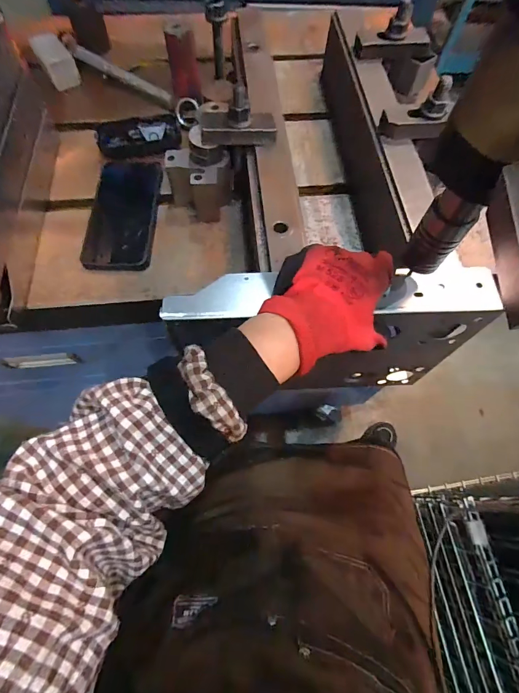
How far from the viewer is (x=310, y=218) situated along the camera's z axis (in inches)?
17.78

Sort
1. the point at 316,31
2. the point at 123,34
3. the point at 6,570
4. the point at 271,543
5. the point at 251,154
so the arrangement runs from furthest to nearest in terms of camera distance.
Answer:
the point at 123,34 > the point at 316,31 > the point at 271,543 > the point at 251,154 > the point at 6,570

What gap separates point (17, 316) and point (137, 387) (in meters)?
0.242

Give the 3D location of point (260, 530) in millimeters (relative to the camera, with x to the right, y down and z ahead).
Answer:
(1, 245, 461)

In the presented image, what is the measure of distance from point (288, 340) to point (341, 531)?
1.181 ft

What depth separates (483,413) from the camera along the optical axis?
1.155 m

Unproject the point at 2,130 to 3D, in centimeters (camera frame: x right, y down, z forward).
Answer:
(-27.3, -22.9, 36.7)

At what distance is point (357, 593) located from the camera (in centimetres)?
39.5

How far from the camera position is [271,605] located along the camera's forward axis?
1.092 ft

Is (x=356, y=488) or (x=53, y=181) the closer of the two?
(x=53, y=181)

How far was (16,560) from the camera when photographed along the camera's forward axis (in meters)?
0.171

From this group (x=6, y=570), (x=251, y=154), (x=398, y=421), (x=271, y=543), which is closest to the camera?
(x=6, y=570)

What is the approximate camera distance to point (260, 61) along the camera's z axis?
1.480 feet

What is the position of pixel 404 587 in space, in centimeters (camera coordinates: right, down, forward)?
(17.8, 29.6, 42.6)

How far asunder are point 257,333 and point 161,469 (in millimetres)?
109

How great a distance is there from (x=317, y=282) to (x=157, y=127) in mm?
394

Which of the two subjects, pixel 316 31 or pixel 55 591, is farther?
pixel 316 31

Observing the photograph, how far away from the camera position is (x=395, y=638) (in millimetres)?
373

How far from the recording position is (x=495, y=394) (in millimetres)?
1142

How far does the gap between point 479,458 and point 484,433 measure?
8.5cm

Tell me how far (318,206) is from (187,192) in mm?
170

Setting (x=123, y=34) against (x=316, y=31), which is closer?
(x=316, y=31)

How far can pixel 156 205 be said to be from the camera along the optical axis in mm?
450
